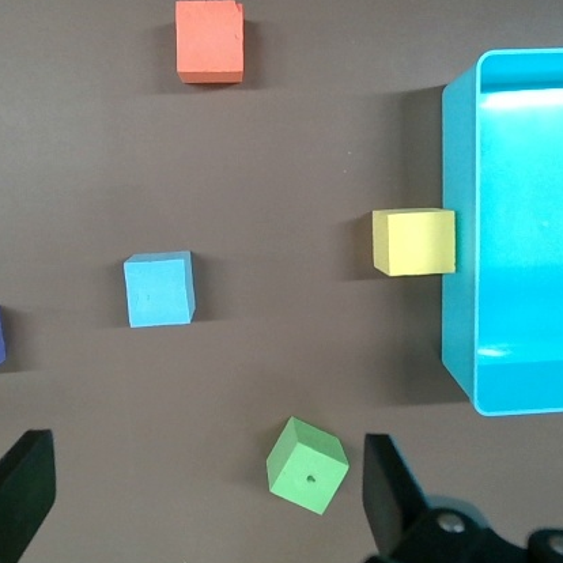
hmm, the sky-blue cube at (158, 279)... left of my hand or right?
A. right
B. left
B. left
Compute the depth of the block at (306, 463) in camera coordinates.
A. 8.4 in
B. 13.2 in
C. 20.6 in
C. 20.6 in
In the wrist-mounted camera's frame, is an up or a down shift needed to point at the block at (306, 463)?
A. up
B. down
B. down
Should the hand be moved left or right to match up with the block at (306, 463)?
A. right
B. left
A. right
